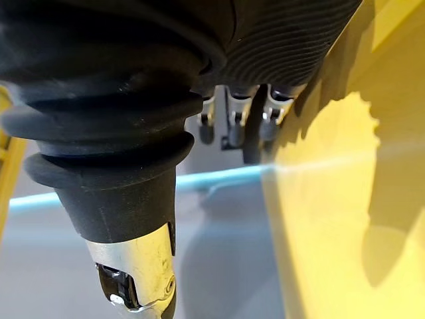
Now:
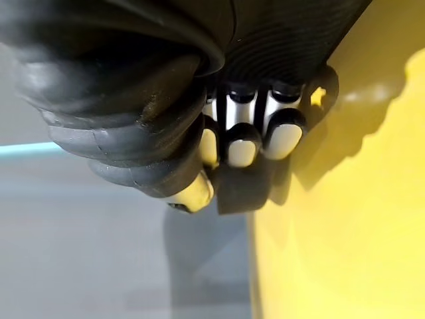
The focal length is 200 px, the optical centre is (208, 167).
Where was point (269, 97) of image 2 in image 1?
moved
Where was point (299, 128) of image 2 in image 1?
moved
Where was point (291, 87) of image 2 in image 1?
on the gripper
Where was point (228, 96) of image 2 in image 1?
moved
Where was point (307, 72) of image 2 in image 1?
on the gripper
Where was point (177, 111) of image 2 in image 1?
on the gripper
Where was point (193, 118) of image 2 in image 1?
on the gripper
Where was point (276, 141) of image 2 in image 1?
moved
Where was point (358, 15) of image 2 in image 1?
on the gripper
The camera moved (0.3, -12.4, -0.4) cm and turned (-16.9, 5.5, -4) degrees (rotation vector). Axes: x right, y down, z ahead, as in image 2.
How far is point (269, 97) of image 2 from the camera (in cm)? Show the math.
Match in image 1: it moved, so can't triangulate
Depth by eye ≈ 10.0 cm
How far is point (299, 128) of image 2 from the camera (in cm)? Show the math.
Match in image 1: it moved, so can't triangulate
Depth by eye ≈ 10.3 cm
